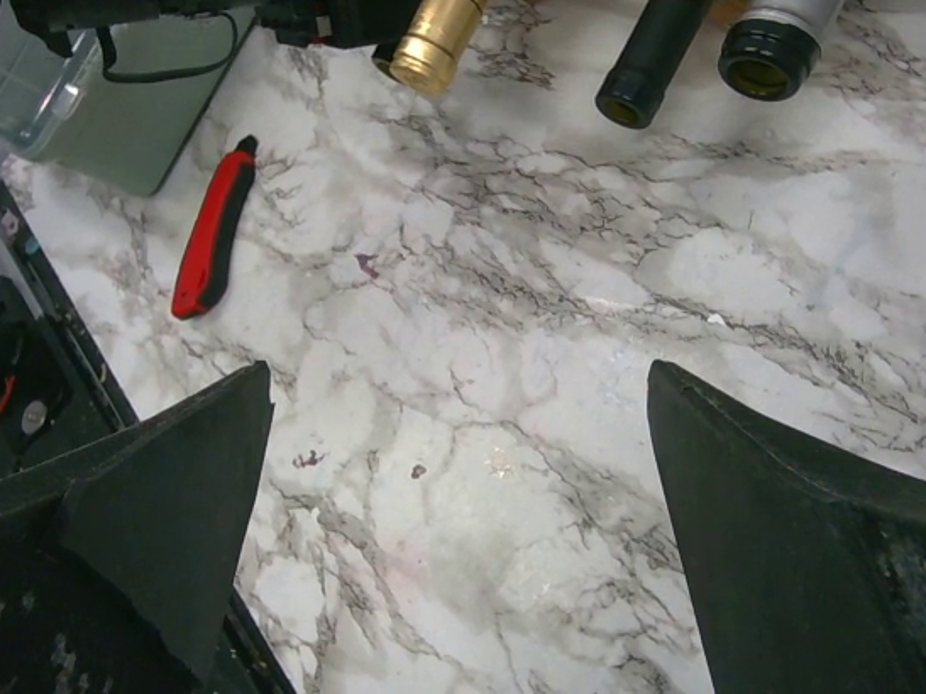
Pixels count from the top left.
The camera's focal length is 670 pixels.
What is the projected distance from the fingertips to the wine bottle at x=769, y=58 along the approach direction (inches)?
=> 4.1 inches.
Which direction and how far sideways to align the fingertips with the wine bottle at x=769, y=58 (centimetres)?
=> Right by 9.4 centimetres.
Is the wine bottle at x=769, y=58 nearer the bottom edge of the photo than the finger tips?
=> No.
